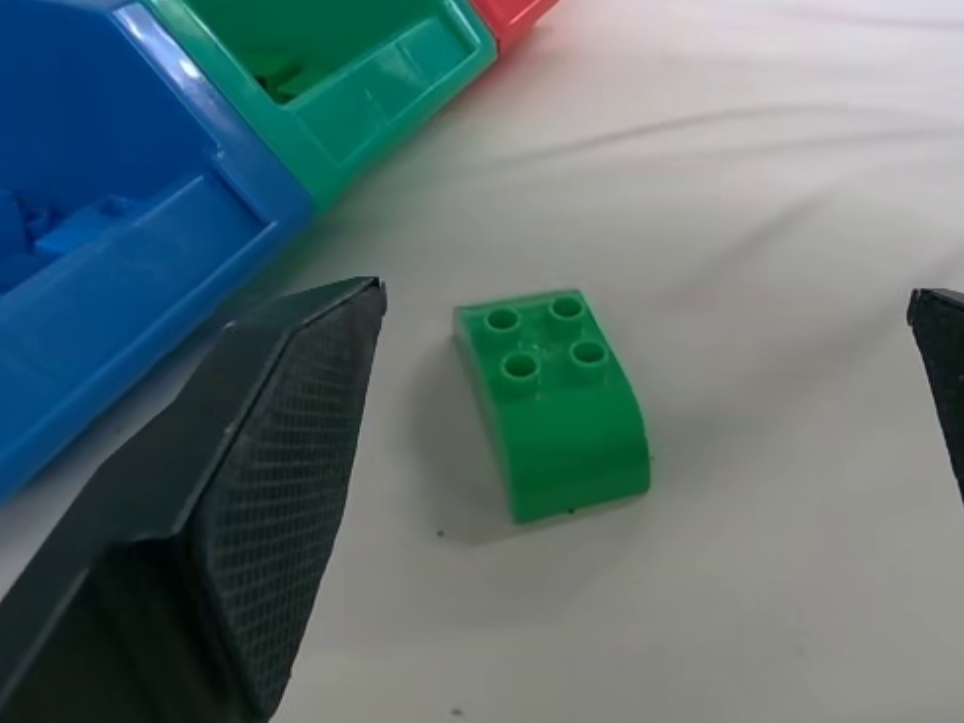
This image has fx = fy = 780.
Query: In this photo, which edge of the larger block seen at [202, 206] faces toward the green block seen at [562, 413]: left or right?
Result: right
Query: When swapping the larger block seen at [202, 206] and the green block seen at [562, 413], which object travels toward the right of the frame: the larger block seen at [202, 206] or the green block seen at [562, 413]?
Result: the larger block
